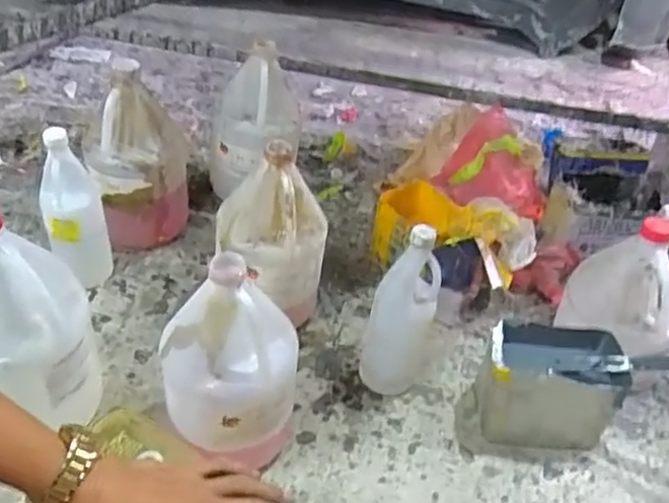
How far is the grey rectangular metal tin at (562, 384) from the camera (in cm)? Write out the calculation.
Edge pixels: (476, 382), (631, 382)
True span ≈ 20.7 cm
Span in pixels = 631 − 476 = 155 px
Focal length ≈ 650 px
Distance = focal length × true span / span in pixels = 650 × 20.7 / 155 = 86.8 cm
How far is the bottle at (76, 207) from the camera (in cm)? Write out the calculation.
Edge pixels: (52, 126), (90, 288)
True span ≈ 23.9 cm
Span in pixels = √((90 − 52)² + (288 − 126)²) = 166 px
Distance = focal length × true span / span in pixels = 650 × 23.9 / 166 = 93.6 cm
